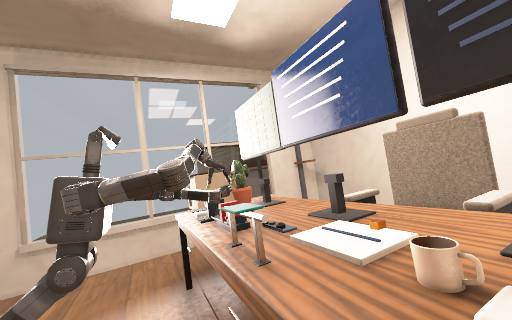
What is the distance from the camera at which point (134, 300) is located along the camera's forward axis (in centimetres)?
212.9

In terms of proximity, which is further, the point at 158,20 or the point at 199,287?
the point at 158,20

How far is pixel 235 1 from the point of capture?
2.619 meters

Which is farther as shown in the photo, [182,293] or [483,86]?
[182,293]

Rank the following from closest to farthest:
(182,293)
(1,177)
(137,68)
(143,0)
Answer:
1. (182,293)
2. (143,0)
3. (1,177)
4. (137,68)

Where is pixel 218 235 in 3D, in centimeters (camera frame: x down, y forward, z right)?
(41.4, 121.7, -20.5)

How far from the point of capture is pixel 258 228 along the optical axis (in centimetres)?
77.2

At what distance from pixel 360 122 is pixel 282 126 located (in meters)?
0.664

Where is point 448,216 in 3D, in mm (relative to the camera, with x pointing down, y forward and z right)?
(252, 990, 858)

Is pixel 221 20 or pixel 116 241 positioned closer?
pixel 221 20

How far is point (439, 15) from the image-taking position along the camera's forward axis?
0.719 m

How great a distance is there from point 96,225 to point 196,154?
1.518 ft

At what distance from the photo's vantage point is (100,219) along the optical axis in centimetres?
86.4

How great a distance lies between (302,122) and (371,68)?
0.530m

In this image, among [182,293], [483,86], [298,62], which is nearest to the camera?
[483,86]

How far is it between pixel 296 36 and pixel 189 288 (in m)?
3.707

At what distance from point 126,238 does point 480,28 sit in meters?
3.856

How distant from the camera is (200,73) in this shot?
392.7cm

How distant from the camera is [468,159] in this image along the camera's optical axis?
152.7 centimetres

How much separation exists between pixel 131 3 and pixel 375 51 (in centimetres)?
270.5

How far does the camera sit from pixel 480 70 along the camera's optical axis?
2.130 ft

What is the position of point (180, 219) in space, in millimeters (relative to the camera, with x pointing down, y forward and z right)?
(517, 1933, -657)

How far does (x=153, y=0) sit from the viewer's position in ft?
8.031
